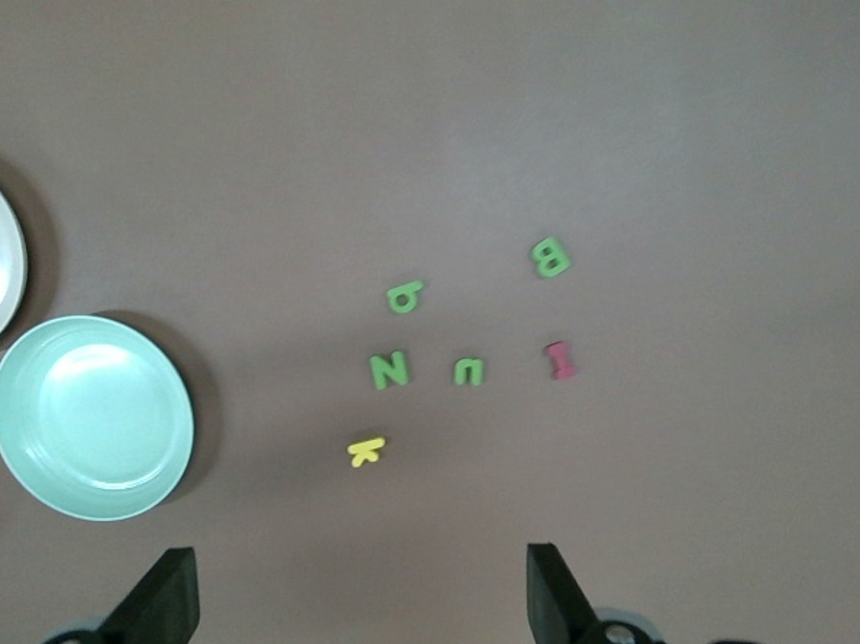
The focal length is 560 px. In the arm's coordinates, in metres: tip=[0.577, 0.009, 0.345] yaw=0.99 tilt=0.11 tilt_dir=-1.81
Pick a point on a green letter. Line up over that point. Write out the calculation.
Green letter: at (385, 369)
Where the gripper would land: (425, 356)
Gap right in the picture ≈ -0.036 m
Gap up in the picture ≈ -0.011 m
Picture right, in the arm's axes = (cos(yaw), sin(yaw)) = (cos(0.99), sin(0.99)) = (0.549, 0.836)
Picture up, in the arm's axes = (-sin(yaw), cos(yaw)) = (-0.836, 0.549)
Move = gap right × picture right + gap up × picture up = -0.036 × (0.549, 0.836) + (-0.011) × (-0.836, 0.549) = (-0.011, -0.036) m
New position = tip + move = (0.577, 0.009) + (-0.011, -0.036) = (0.566, -0.027) m
Length of the move = √((-0.011)² + (-0.036)²) = 0.038 m
Lined up already (within 0.02 m)? 0.038 ≥ 0.02, so no
